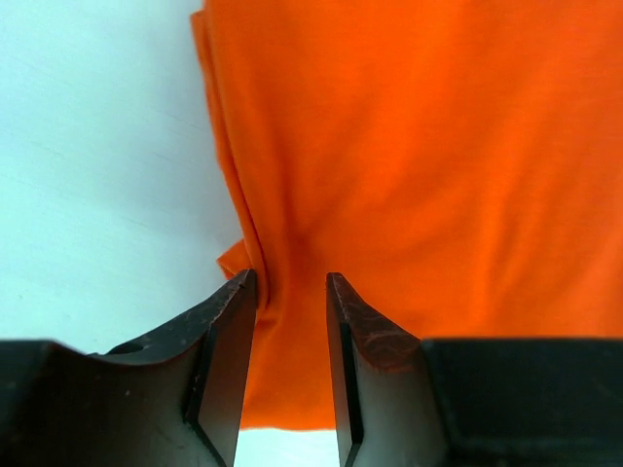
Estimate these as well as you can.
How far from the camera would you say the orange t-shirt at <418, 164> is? 16.3 centimetres
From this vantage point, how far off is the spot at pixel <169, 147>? 17.3 centimetres
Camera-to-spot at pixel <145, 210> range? 18.1 centimetres
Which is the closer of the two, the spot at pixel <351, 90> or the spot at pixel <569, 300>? the spot at pixel <351, 90>
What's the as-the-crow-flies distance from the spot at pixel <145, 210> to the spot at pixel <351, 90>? 10.9 centimetres
